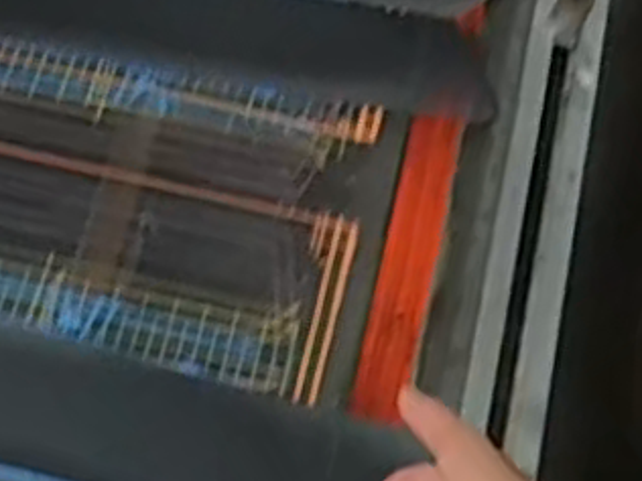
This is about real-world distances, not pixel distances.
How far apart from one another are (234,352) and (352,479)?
112 millimetres

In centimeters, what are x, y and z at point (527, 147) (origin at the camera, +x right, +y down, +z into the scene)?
(13.7, -6.1, 76.5)

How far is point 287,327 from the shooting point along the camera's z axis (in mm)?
724

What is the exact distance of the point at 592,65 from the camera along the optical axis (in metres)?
0.79

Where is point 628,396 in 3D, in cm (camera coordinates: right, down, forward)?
(43.3, 22.0, 158.4)

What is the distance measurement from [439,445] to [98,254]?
31.9 cm

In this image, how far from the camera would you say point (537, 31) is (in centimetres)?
80.9

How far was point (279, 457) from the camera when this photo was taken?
68.7cm

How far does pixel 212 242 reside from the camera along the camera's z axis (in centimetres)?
75.0

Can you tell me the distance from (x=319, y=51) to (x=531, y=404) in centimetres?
29.9

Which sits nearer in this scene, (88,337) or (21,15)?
(88,337)

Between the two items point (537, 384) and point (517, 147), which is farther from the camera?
point (517, 147)

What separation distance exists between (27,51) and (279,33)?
0.585 feet

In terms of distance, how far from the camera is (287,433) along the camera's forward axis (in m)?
0.69

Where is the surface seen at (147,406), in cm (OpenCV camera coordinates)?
(-10.9, 10.5, 70.6)

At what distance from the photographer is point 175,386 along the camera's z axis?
70.7 centimetres

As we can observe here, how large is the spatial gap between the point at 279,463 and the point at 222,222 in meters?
0.17

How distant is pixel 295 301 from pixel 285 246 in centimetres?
4.0

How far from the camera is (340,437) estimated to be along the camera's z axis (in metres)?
0.69

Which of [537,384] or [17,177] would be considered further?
[17,177]

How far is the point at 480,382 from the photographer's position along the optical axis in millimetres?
679
